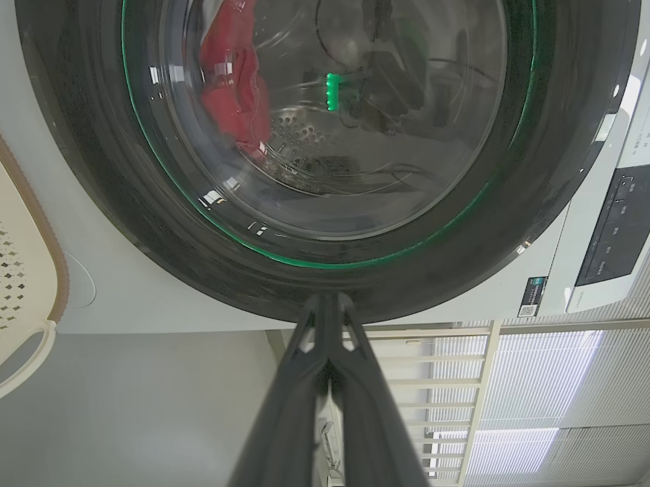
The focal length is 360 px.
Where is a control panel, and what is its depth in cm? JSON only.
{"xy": [623, 222], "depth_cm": 36.7}
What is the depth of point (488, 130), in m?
0.343
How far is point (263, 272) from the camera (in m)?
0.407
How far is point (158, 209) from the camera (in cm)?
37.0
